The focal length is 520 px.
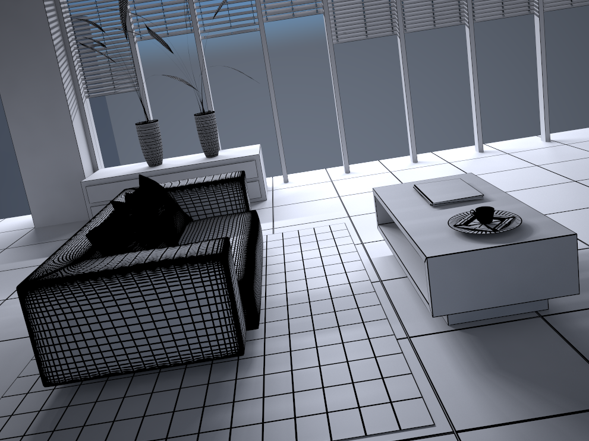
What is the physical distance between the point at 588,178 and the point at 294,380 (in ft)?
10.4

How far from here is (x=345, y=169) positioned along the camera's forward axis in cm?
550

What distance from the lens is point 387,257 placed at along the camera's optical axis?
3.29 m

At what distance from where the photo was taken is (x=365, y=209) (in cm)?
426

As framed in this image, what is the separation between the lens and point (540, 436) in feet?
5.82

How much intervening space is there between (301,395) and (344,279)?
1018 millimetres

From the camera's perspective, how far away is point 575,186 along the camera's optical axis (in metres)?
4.02

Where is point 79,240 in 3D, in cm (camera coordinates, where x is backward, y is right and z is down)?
(-267, -109, 10)

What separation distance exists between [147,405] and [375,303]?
1.19 m

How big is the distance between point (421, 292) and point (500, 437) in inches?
30.8

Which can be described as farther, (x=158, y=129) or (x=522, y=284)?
(x=158, y=129)

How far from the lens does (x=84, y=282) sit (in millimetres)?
2214

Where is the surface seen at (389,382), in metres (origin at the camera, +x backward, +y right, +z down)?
(-2.14, 0.37, 0.63)

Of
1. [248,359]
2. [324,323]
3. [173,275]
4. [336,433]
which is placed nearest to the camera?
[336,433]

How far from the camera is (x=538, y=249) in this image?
2261 millimetres

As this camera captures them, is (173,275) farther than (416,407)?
Yes

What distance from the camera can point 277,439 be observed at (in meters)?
1.94

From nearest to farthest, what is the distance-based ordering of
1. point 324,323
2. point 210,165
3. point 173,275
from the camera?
point 173,275 < point 324,323 < point 210,165

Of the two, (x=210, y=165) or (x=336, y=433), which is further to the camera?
(x=210, y=165)

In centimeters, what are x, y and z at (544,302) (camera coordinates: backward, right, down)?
(-245, 114, 37)

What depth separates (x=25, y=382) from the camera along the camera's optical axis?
2.55 meters

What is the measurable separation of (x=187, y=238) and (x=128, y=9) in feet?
9.50

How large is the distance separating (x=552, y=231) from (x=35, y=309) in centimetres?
223
